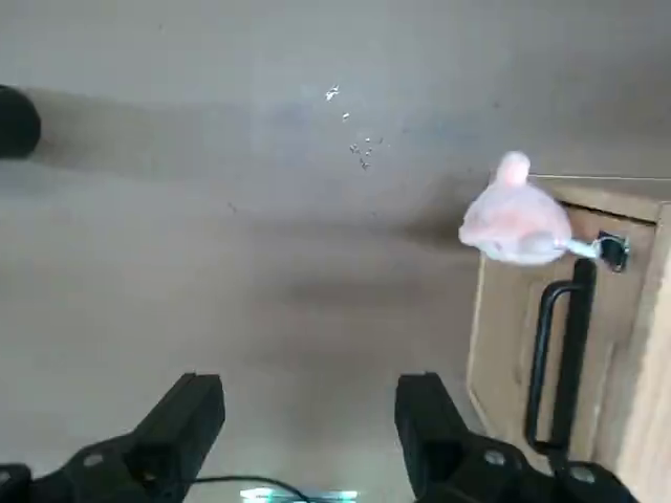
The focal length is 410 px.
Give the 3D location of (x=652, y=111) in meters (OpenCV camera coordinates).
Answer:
(0.426, -0.196, 0.545)

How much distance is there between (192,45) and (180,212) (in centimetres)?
22.0

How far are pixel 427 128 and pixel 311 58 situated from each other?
0.584 ft

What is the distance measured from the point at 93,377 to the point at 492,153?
690mm

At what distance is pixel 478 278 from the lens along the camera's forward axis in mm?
601

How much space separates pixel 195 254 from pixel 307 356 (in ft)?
0.752

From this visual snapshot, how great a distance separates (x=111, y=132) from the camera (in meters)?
0.545

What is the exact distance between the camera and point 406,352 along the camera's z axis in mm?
630

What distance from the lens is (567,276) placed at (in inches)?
14.54

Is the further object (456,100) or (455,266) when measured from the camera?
(455,266)

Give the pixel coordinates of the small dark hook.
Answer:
[613,253]

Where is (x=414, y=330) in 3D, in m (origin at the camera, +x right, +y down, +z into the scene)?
(0.116, 0.115, 0.621)

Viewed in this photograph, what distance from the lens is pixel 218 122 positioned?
1.784 ft

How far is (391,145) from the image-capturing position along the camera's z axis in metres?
0.554

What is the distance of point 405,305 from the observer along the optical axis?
0.611 m

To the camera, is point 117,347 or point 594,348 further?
point 117,347

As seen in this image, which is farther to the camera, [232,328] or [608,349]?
[232,328]

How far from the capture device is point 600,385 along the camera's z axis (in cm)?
32.6
